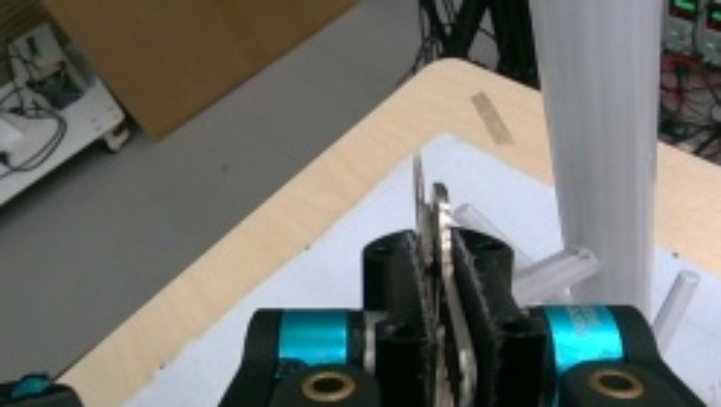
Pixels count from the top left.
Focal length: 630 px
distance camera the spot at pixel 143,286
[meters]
1.5

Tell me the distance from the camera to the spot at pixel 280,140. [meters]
1.7

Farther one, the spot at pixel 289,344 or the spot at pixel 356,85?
spot at pixel 356,85

